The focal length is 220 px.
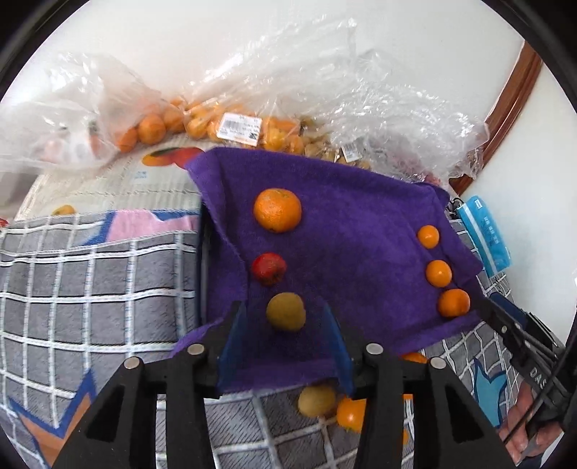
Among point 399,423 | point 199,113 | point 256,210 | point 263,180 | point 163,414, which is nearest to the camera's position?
point 399,423

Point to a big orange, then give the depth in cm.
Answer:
(277,210), 18.0 cm

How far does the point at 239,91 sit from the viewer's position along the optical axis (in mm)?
229

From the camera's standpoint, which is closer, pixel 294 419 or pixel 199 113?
pixel 294 419

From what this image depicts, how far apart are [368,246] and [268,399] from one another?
0.575ft

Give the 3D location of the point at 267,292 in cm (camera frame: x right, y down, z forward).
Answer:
(-1.2, 3.2, 16.6)

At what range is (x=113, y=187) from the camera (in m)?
0.180

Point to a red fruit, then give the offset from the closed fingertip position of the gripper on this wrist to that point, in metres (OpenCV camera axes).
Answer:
[269,268], offset (-0.010, -0.022, 0.027)

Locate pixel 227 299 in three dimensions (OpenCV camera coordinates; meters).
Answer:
(-0.039, 0.035, 0.149)

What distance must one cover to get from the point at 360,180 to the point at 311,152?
2.98 inches

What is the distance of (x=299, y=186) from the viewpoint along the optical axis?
238 mm

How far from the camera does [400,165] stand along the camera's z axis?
30.7 centimetres

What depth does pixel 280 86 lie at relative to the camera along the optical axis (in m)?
0.237

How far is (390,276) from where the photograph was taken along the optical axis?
21.0 cm

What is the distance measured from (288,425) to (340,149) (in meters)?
0.311

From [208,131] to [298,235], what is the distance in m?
0.189

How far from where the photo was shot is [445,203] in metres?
0.306

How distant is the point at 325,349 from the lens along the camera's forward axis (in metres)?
0.153

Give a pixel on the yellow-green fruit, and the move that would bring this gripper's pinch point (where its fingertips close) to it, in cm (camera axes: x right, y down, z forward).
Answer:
(286, 311), offset (0.2, 0.6, 1.2)

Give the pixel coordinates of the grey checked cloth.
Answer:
[90,289]

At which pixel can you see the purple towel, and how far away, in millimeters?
(353, 217), 245 millimeters

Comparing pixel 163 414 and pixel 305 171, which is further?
pixel 305 171
